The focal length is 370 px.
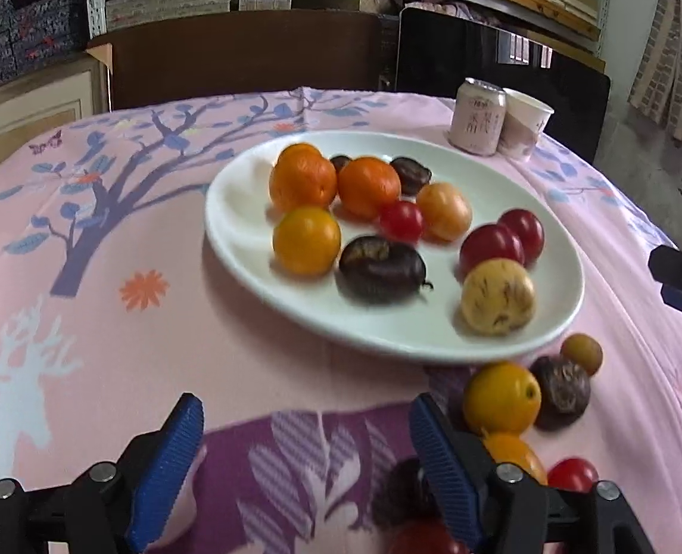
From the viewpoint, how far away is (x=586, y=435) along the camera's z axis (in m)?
0.153

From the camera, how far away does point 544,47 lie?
0.953 meters

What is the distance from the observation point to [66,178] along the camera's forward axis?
0.296m

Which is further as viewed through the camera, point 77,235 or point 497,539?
point 77,235

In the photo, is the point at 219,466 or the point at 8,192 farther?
the point at 8,192

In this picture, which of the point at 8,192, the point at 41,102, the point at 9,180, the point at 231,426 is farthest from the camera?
the point at 41,102

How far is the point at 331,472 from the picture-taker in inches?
5.26

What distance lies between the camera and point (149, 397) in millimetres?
145

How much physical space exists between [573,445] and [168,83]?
1.158 meters

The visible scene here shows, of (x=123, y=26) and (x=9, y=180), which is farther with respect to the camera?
(x=123, y=26)

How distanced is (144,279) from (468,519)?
0.208m

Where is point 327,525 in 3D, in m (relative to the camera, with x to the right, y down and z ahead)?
(-0.003, 0.094, 0.116)

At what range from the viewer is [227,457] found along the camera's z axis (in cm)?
13.1

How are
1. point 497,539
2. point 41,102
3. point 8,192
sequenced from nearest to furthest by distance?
1. point 497,539
2. point 8,192
3. point 41,102

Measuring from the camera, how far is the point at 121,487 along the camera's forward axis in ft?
0.198

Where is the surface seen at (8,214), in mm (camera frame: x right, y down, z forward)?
(-315, -71, 239)

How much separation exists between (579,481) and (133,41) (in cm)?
123.6

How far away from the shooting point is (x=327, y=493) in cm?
12.6

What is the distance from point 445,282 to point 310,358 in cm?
9.7

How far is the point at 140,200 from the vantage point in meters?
0.263

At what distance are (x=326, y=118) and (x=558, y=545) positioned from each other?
0.467 metres

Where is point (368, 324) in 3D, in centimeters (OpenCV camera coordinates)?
(1.4, 2.3, 18.2)

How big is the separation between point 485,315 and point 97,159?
1.297ft
